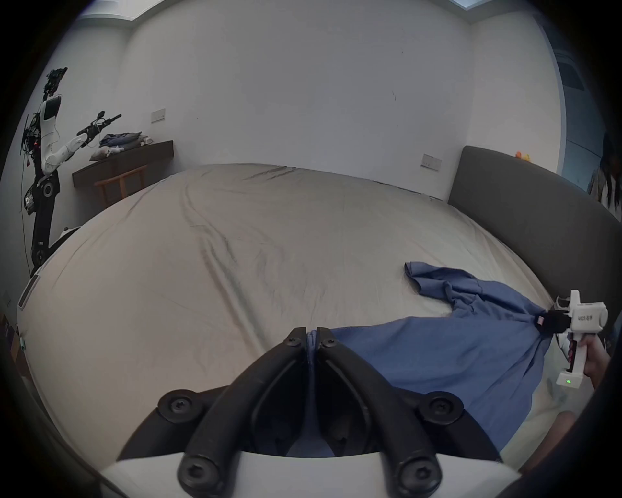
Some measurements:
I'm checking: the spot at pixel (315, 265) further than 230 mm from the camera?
Yes

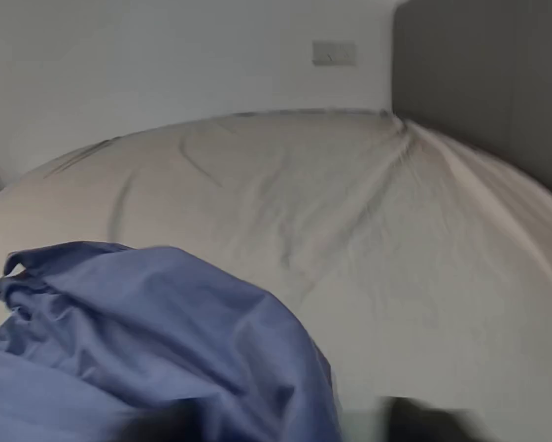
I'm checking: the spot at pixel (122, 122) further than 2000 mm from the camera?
No

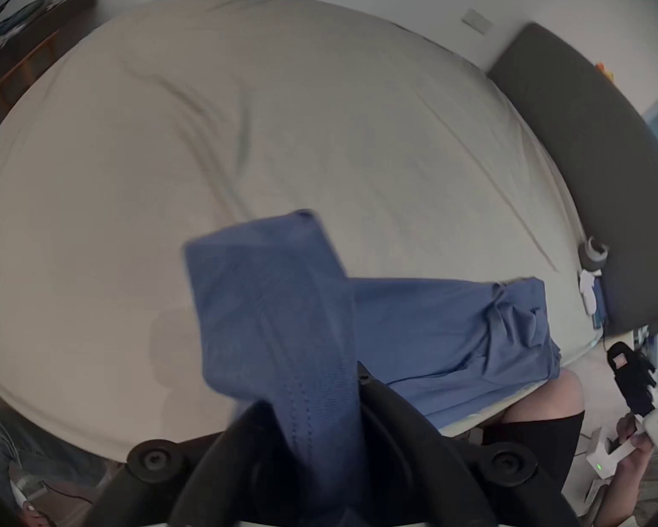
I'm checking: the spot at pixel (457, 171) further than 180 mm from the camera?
Yes

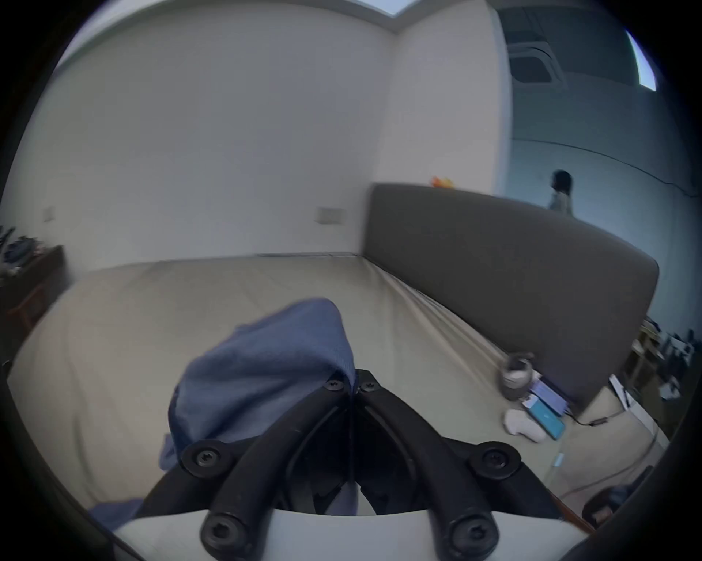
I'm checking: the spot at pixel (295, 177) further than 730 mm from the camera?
Yes

